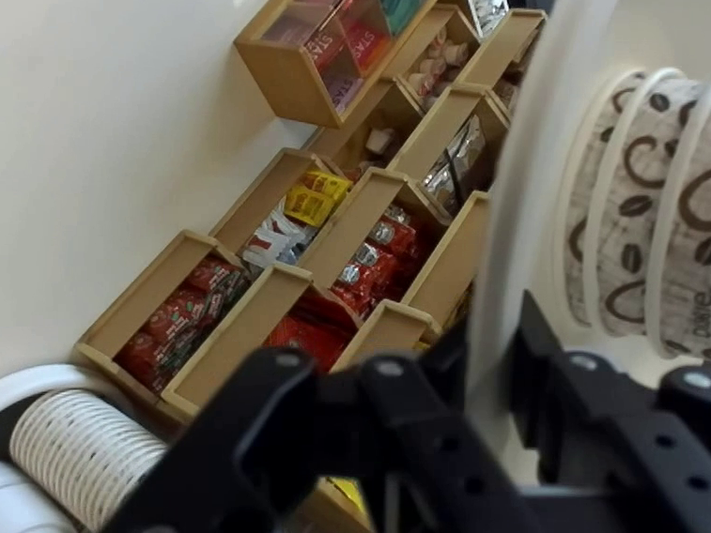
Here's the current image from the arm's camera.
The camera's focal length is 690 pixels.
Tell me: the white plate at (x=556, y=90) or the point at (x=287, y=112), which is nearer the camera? white plate at (x=556, y=90)
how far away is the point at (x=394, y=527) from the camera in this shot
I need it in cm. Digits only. 11.6
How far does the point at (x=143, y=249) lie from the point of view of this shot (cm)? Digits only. 69.4
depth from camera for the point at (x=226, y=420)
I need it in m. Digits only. 0.108
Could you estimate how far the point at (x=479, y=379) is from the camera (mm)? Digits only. 123
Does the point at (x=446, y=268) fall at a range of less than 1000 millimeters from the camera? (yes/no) Yes.
